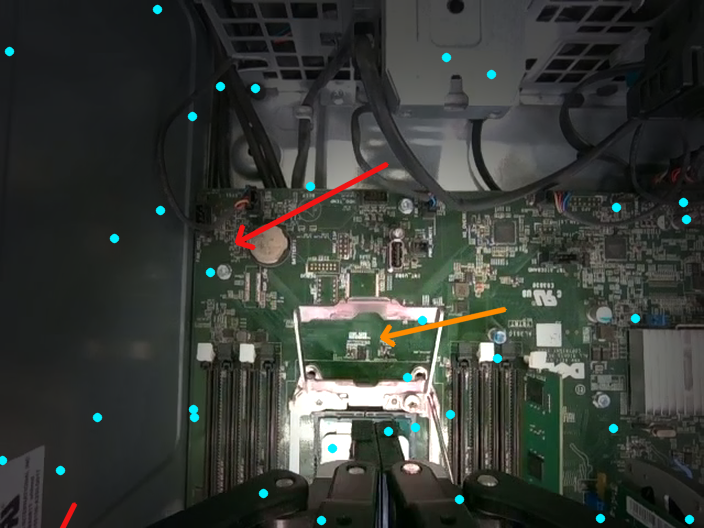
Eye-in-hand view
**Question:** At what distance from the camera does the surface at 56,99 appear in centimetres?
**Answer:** 12.0

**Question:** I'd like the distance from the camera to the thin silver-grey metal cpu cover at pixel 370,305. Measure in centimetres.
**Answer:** 17.6

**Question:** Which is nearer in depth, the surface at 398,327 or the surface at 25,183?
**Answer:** surface at 25,183

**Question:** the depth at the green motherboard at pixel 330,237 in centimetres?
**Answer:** 22.9

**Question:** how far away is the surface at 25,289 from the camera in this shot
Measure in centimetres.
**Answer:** 10.9

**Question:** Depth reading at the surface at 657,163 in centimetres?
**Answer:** 23.5

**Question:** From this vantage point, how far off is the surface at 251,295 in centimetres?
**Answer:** 22.7

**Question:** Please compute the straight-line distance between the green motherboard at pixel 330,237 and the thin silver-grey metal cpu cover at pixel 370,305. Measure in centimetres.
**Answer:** 6.4

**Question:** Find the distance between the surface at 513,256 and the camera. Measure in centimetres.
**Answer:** 22.7

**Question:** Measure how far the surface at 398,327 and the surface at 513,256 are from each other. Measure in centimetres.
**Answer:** 7.0

